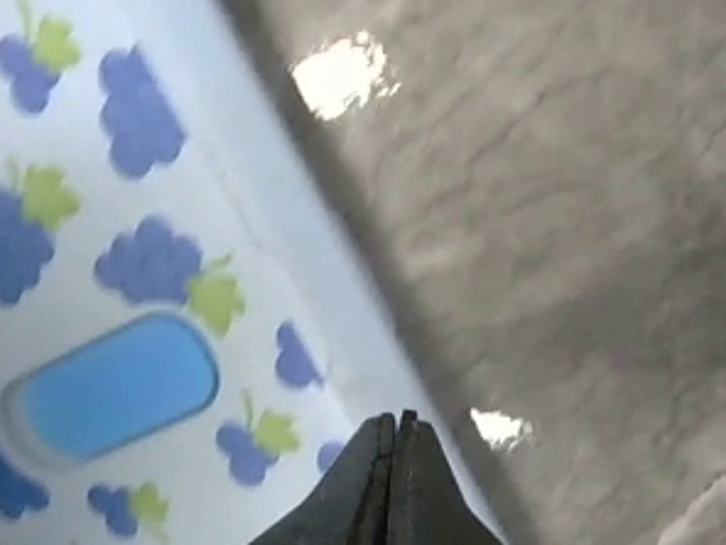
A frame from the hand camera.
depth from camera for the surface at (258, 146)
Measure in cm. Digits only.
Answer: 15.9
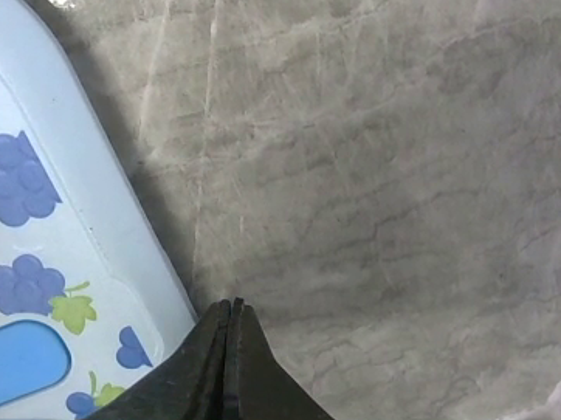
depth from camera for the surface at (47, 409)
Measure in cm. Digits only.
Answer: 14.8
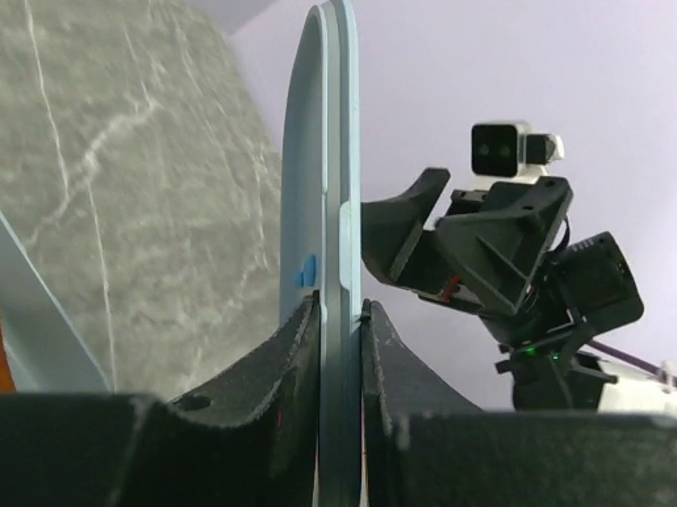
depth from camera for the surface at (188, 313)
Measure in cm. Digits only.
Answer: 42.4
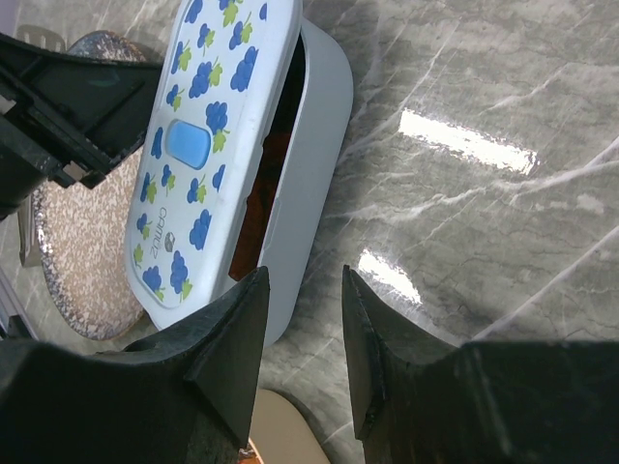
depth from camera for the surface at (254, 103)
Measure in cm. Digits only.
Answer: 15.7
